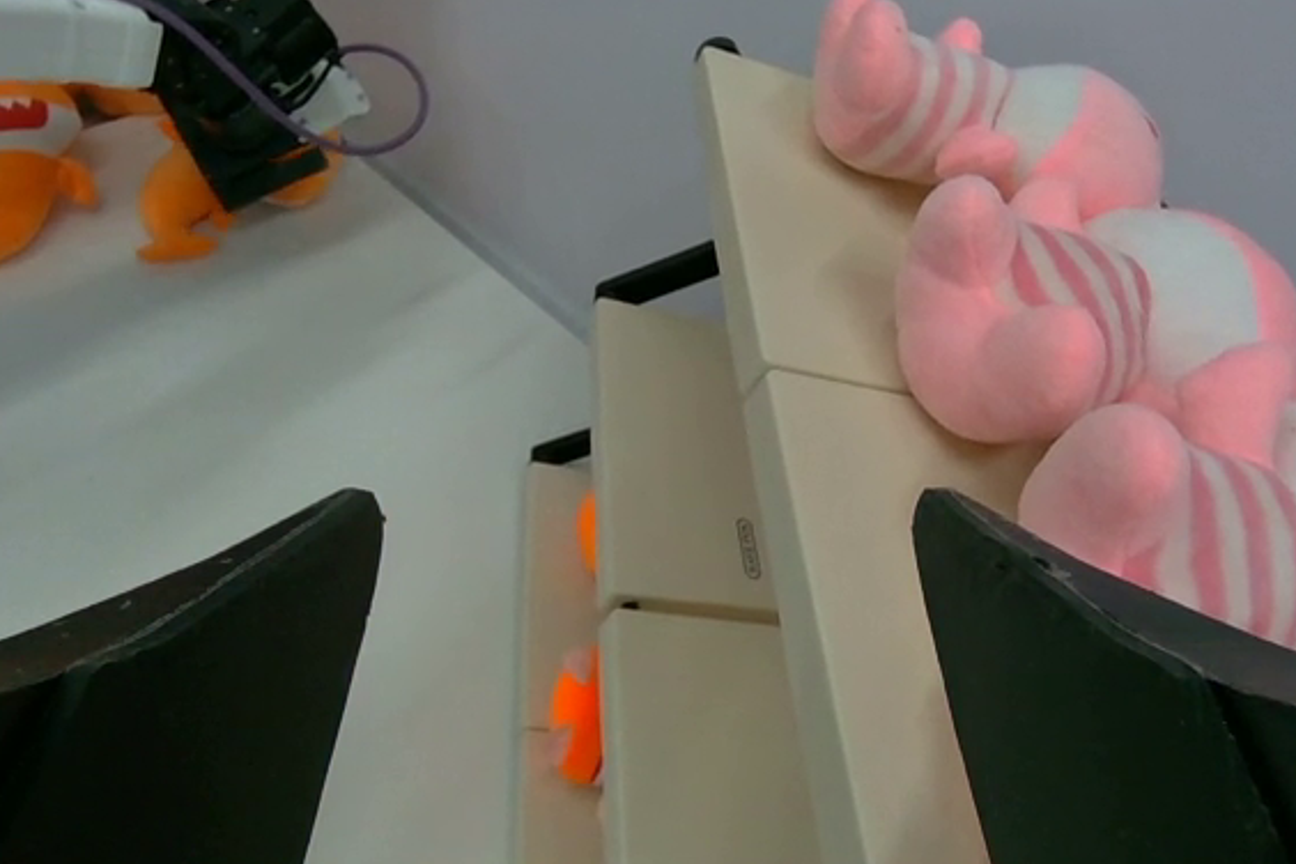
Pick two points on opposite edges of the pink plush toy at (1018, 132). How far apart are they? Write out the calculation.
Real size ≈ 16.6 cm
Edge pixels: (817, 60), (1161, 183)
Size in pixels = sqrt((1161 - 817)^2 + (183 - 60)^2) = 365 px
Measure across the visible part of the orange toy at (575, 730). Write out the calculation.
Real size ≈ 8.0 cm
Edge pixels: (573, 656), (577, 783)
Size in pixels = sqrt((577 - 573)^2 + (783 - 656)^2) = 127 px
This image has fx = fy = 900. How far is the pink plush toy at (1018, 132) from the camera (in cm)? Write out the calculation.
Depth = focal length * real size / size in pixels = 900 * 16.6 / 365 = 40.9 cm
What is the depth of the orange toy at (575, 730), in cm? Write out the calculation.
Depth = focal length * real size / size in pixels = 900 * 8.0 / 127 = 56.7 cm
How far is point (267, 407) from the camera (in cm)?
74.6
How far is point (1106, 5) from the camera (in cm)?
55.1
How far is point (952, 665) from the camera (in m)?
0.13
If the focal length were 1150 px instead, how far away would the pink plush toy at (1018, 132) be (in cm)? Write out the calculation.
Depth = focal length * real size / size in pixels = 1150 * 16.6 / 365 = 52.3 cm
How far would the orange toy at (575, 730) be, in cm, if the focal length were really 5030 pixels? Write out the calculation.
Depth = focal length * real size / size in pixels = 5030 * 8.0 / 127 = 316.9 cm
